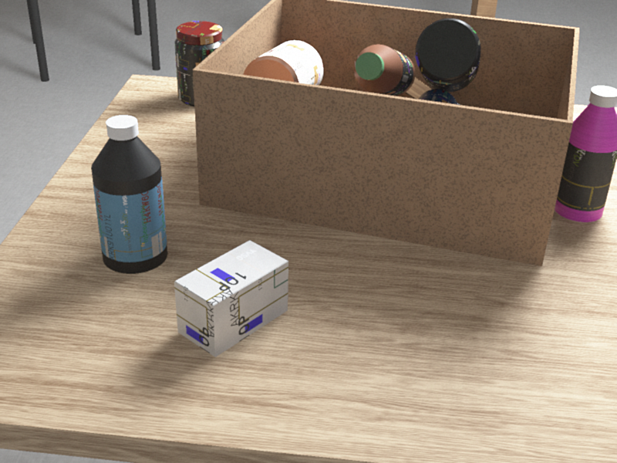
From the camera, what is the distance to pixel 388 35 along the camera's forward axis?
1132mm

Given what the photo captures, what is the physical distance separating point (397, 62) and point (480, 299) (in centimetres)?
29.1

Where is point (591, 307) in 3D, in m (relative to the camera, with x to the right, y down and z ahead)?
(0.286, 0.077, 0.847)

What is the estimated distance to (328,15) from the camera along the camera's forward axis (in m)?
1.142

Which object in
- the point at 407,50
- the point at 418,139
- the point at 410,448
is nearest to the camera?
the point at 410,448

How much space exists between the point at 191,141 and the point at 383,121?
357 millimetres

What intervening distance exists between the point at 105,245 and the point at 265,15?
1.327 feet

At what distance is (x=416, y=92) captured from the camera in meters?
1.078

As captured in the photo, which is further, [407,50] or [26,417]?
[407,50]

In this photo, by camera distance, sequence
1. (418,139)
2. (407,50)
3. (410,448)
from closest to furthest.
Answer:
(410,448) < (418,139) < (407,50)

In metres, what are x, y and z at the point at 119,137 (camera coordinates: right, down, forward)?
(-0.184, -0.091, 0.813)

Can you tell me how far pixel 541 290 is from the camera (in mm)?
870

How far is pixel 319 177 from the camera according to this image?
93.0cm

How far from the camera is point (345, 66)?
1.173 metres

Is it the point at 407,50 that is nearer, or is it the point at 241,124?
the point at 241,124

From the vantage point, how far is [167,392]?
2.389 feet

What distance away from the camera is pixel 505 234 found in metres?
0.900

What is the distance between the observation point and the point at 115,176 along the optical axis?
0.817 m

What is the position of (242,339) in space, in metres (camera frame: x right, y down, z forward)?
(-0.062, 0.101, 0.789)

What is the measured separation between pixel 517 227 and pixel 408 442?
12.04 inches

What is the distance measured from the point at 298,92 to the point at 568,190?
0.343m

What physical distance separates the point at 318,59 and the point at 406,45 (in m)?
0.136

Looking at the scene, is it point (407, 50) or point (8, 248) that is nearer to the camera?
point (8, 248)
